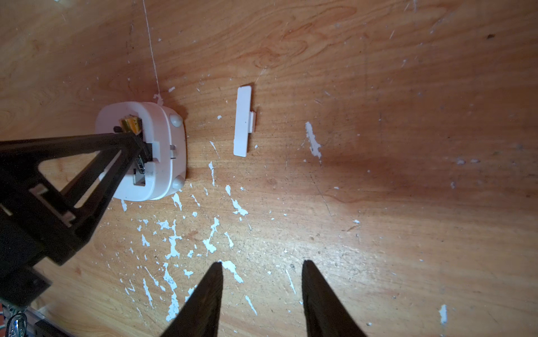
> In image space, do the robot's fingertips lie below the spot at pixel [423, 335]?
no
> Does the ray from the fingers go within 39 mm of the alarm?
no
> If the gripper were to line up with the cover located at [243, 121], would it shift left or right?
left
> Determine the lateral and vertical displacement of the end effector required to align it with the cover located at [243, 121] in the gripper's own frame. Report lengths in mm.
left 20, up 44
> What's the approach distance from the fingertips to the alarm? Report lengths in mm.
97
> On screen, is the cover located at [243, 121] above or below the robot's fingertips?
above
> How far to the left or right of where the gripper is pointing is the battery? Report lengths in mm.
left 122
